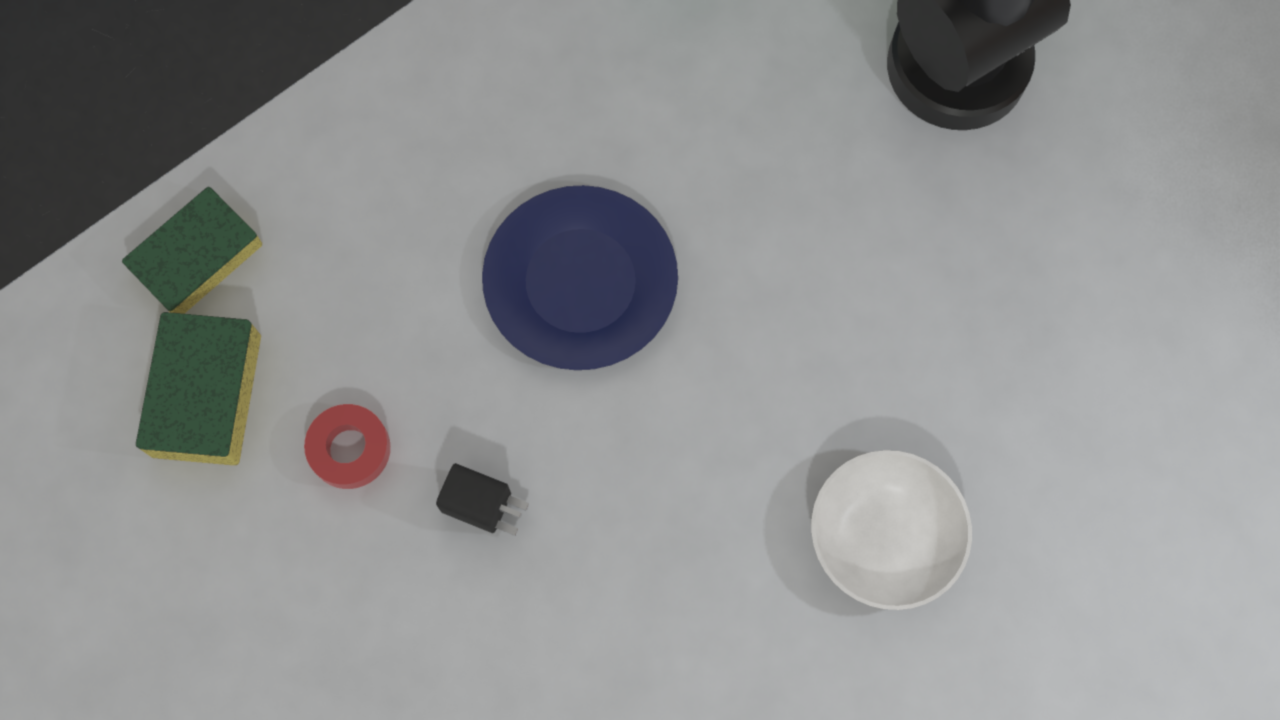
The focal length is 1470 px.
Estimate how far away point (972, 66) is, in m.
1.17
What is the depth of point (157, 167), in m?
2.08
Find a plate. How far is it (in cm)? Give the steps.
Location: (580, 277)
Edges: (482, 278), (677, 278)
Apparent size = 677 − 482 = 195 px
Real size ≈ 16.4 cm
Depth = focal length × real size / apparent size = 1470 × 16.4 / 195 = 123.6 cm
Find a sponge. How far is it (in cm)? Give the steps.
Location: (199, 389)
Edges: (186, 460), (211, 316)
Apparent size = √((211 − 186)² + (460 − 316)²) = 146 px
Real size ≈ 11.9 cm
Depth = focal length × real size / apparent size = 1470 × 11.9 / 146 = 119.8 cm
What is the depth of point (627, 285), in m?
1.24
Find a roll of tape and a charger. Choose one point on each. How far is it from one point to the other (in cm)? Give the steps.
Roll of tape: at (337, 425), depth ≈ 119.0 cm
Charger: at (478, 500), depth ≈ 114.8 cm
Offset in the image plane ≈ 13.2 cm
Depth offset = 119.0 − 114.8 = 4.2 cm
Total distance = √(offset in the image plane² + depth offset²) = √(13.2² + 4.2²) = 13.9 cm
